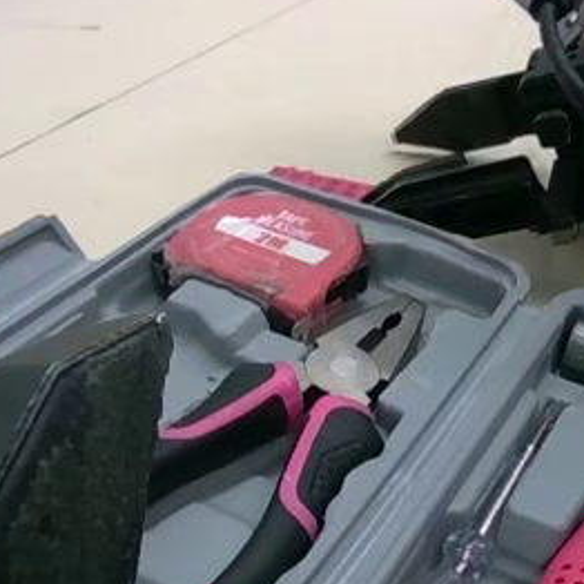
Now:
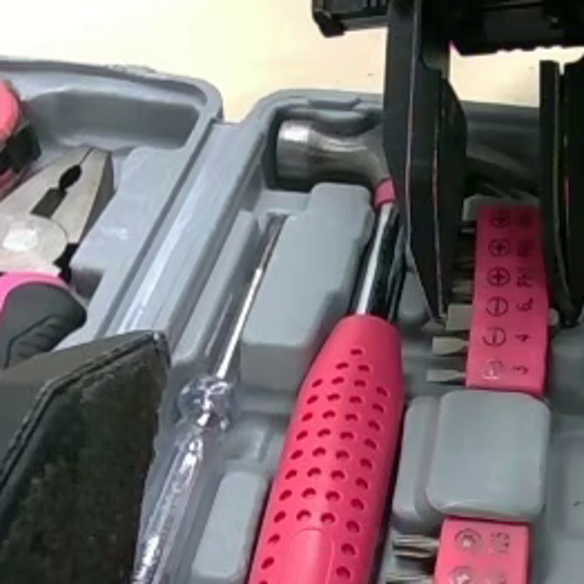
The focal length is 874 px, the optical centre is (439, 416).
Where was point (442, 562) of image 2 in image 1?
out of view
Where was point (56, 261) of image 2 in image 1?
[368, 393]
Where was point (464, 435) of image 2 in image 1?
out of view
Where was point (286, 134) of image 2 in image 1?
[579, 330]
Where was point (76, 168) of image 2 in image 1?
[398, 315]
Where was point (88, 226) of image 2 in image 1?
[398, 368]
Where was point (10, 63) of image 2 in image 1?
[363, 210]
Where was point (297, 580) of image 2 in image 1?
out of view
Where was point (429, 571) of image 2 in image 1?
out of view
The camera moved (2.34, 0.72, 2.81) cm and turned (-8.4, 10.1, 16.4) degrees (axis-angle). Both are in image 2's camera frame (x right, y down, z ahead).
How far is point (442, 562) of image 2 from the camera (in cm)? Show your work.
Match in image 1: out of view, so can't triangulate
Depth ≈ 15.7 cm
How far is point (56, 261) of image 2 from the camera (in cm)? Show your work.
Match in image 1: (368, 393)
Lens distortion: small
With the camera's turn undone = (368, 393) rotated by (8.4, -10.1, -16.4) degrees = (186, 307)
Shift in x = 186 − 56 = 130 px
Pixels from centre = 186 − 439 = -253 px
Depth = (focal length × move right − pixels from centre × move ahead) / shift = (874 × 2.34 − (-253) × 2.81) / 130 = (2045.16 − (-710.93)) / 130 = 2756.09 / 130 = 21.2 cm
